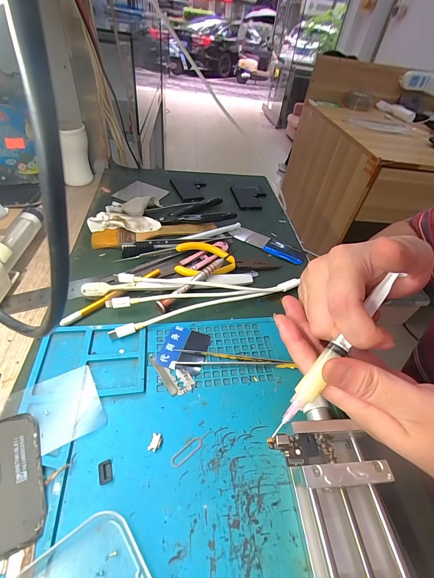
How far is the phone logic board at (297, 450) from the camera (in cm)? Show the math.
Edge pixels: (268, 447), (331, 442)
Actual size parallel to the image plane: about 4.1 cm
Apparent size = sqrt((331 - 268)^2 + (447 - 442)^2) = 63 px
Focal length: about 280 px
Distance = focal length * actual size / apparent size = 280 * 4.1 / 63 = 18.2 cm
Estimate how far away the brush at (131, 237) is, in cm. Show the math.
Edge pixels: (90, 237), (212, 229)
Actual size parallel to the image plane: about 16.3 cm
Apparent size = sqrt((212 - 90)^2 + (237 - 229)^2) = 122 px
Distance = focal length * actual size / apparent size = 280 * 16.3 / 122 = 37.4 cm
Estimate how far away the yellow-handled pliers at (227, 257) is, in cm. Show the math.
Edge pixels: (174, 266), (279, 267)
Actual size parallel to the image plane: about 12.9 cm
Apparent size = sqrt((279 - 174)^2 + (267 - 266)^2) = 105 px
Distance = focal length * actual size / apparent size = 280 * 12.9 / 105 = 34.4 cm
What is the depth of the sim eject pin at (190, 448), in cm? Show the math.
Edge pixels: (173, 467), (209, 432)
Actual size parallel to the image plane: about 3.6 cm
Apparent size = sqrt((209 - 173)^2 + (467 - 432)^2) = 50 px
Distance = focal length * actual size / apparent size = 280 * 3.6 / 50 = 20.2 cm
